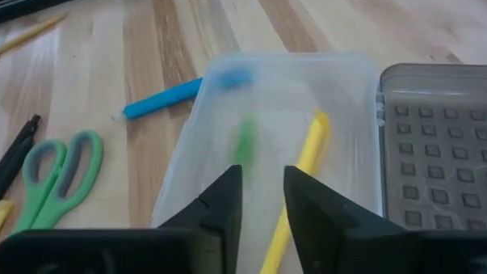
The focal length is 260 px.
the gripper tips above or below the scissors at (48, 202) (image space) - Above.
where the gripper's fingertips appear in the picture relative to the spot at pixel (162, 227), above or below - Above.
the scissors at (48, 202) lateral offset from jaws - Left 0.168 m.
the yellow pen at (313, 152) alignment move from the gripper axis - Right 0.044 m, down 0.026 m.
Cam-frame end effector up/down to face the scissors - Down.
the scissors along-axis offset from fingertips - 0.084 m.
